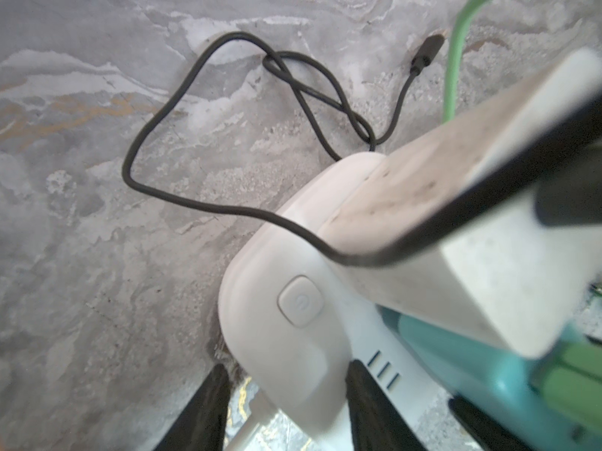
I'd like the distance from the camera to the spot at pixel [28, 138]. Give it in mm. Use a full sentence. Along the camera's viewing axis, the spot at pixel [28, 138] is 92 millimeters out.
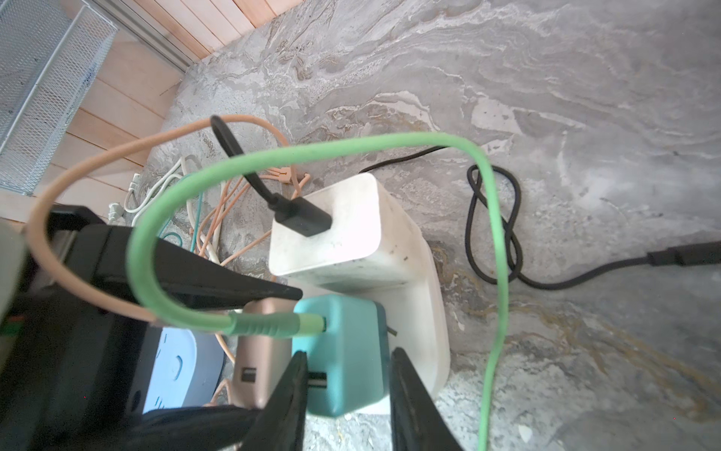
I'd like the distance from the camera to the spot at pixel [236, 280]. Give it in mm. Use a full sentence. Along the camera's viewing axis, the spot at pixel [236, 280] is 111 millimeters out.
